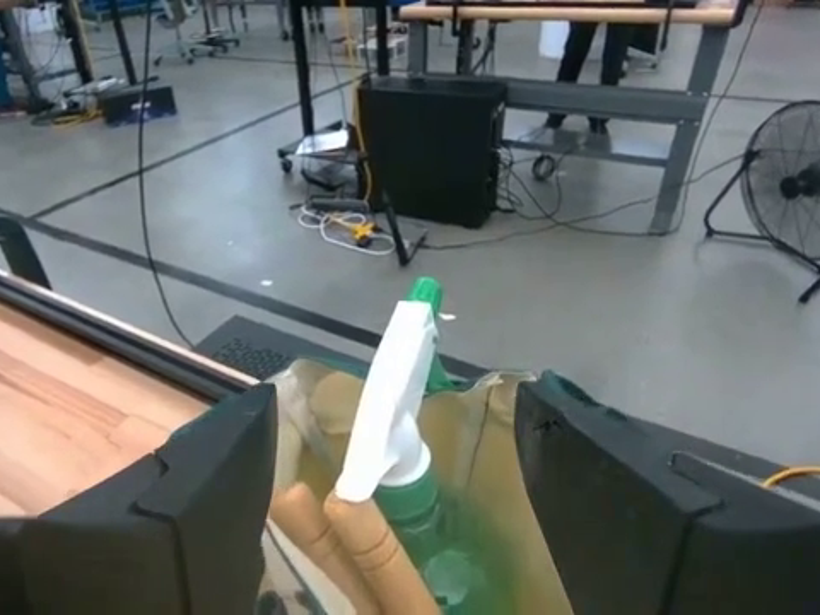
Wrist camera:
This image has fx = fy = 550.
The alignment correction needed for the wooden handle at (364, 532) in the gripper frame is 0.5 cm left and 7.2 cm down.
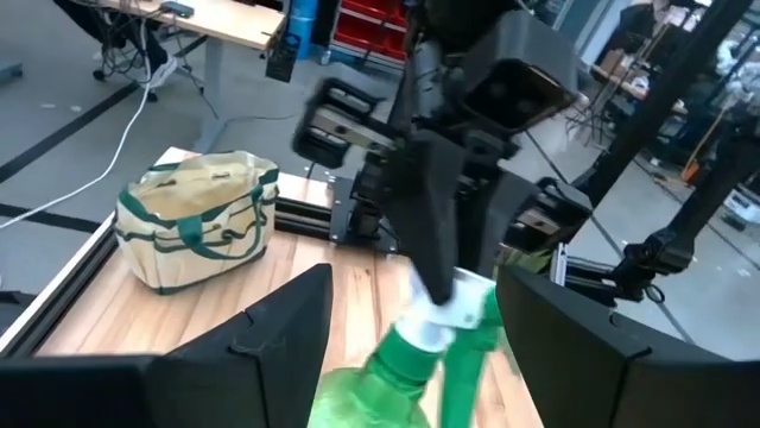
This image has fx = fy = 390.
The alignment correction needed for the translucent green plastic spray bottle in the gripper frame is 1.7 cm left and 9.2 cm down.
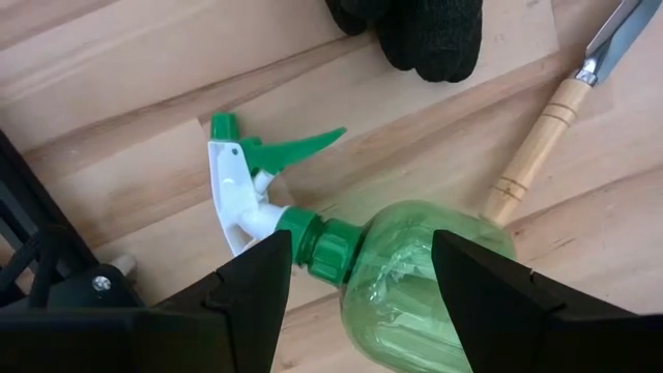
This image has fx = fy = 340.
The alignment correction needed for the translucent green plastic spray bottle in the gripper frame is 0.6 cm right and 2.9 cm down.
